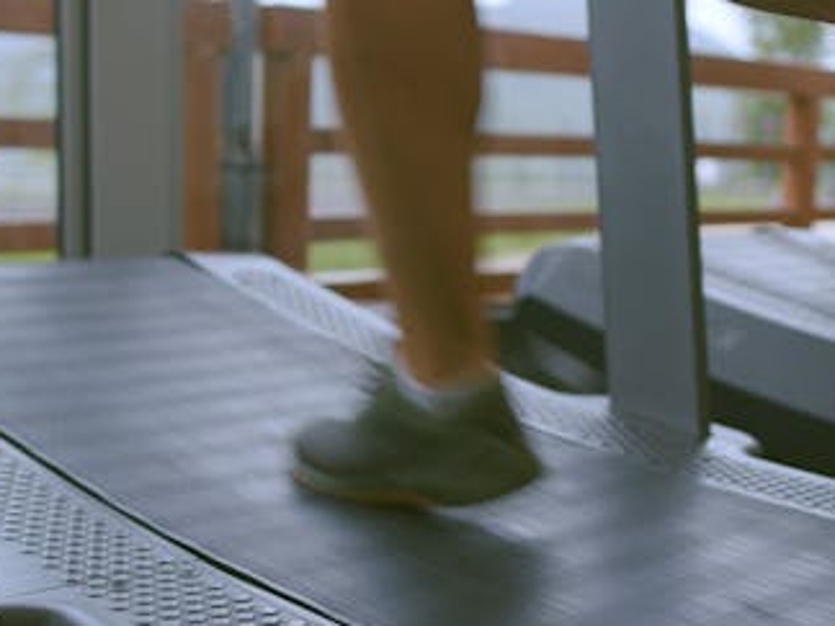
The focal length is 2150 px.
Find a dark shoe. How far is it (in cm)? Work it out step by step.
Position in the image: (416, 452)
Edges: (297, 454), (529, 449)
Apparent span = √((529 - 297)² + (454 - 449)²) = 232 px
Physical span ≈ 25.4 cm
Depth = focal length × physical span / apparent span = 2150 × 25.4 / 232 = 235.4 cm
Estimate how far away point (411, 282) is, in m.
2.34
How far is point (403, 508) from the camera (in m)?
2.41
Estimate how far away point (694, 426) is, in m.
2.91
